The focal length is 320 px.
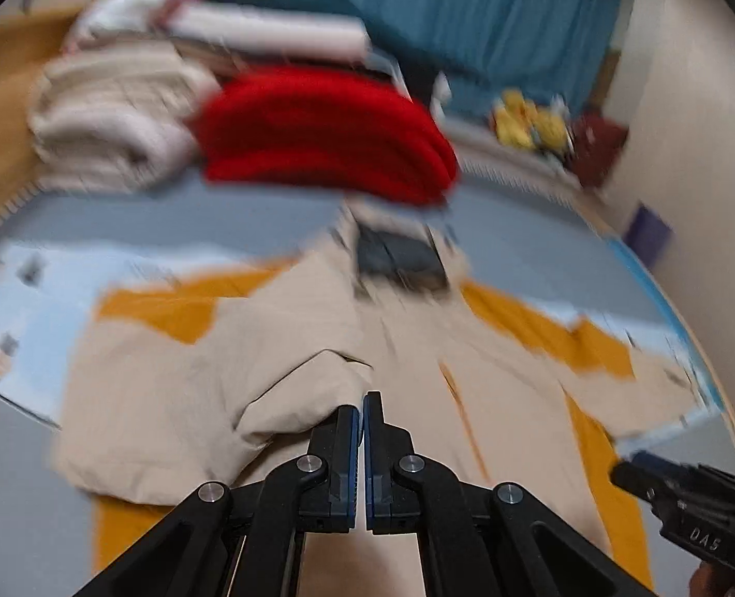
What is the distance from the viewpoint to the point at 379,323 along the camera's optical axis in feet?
1.310

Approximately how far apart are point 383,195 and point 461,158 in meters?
0.633

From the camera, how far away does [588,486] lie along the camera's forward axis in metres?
0.268

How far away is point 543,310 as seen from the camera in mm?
532

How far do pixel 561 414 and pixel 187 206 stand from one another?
0.734 m

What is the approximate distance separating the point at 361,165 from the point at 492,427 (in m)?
0.568

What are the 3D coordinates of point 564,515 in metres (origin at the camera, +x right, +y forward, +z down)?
(0.219, 0.236, 0.233)

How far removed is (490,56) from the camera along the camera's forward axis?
134.4 centimetres

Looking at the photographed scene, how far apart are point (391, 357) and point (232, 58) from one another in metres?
0.730

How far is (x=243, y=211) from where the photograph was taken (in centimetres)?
56.3

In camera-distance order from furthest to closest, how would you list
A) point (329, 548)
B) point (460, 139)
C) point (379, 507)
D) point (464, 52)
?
point (464, 52) > point (460, 139) > point (329, 548) > point (379, 507)

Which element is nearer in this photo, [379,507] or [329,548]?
[379,507]

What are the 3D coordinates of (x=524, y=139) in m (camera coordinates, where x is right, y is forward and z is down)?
(0.634, 1.059, -0.651)

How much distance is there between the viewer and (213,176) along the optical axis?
0.623 m

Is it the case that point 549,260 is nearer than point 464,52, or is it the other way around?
point 549,260

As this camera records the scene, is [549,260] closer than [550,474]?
No

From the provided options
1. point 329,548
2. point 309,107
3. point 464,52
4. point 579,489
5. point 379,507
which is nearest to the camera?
point 379,507

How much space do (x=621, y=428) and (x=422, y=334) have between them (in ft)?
1.121

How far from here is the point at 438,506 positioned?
5.9 centimetres

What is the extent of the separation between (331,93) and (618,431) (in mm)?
748

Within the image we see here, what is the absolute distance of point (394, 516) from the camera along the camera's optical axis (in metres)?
0.061

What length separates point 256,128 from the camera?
555 mm

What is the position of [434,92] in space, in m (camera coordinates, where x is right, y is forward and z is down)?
(0.192, 0.758, -0.592)
